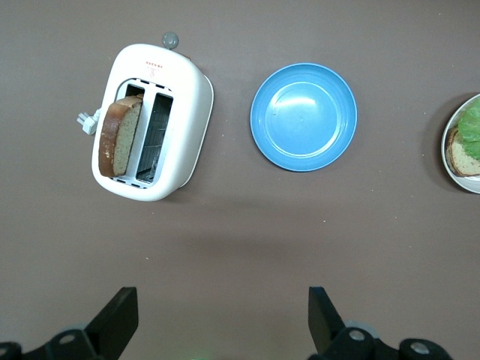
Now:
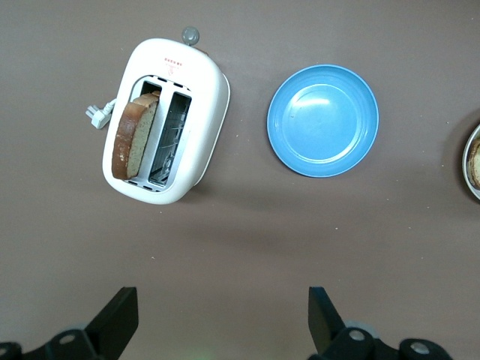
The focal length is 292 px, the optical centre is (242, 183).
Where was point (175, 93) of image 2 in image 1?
[157, 94]
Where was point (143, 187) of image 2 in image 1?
[131, 184]
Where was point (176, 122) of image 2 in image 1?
[162, 124]
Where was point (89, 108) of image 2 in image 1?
[80, 115]
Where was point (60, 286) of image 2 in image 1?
[57, 291]
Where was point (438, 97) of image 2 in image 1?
[413, 89]
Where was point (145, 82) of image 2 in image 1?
[128, 85]
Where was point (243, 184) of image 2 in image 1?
[231, 181]
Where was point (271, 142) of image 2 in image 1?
[255, 140]
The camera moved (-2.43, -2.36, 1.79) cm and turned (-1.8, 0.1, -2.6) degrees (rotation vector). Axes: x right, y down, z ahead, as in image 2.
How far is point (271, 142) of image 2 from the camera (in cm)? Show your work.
Match in image 1: (255, 140)
Lens distortion: small
With the camera's turn undone = (255, 140) rotated by (1.8, -0.1, 2.6) degrees = (257, 131)
Disparity in x = 257 − 271 = -14 px
Pixels from centre = 257 − 242 = 15 px
Depth = (focal length × move right − pixels from centre × move ahead) ÷ disparity = (292 × (-2.43) − 15 × 1.79) ÷ (-14) = (-709.56 − 26.85) ÷ (-14) = -736.41 ÷ (-14) = 52.6 cm
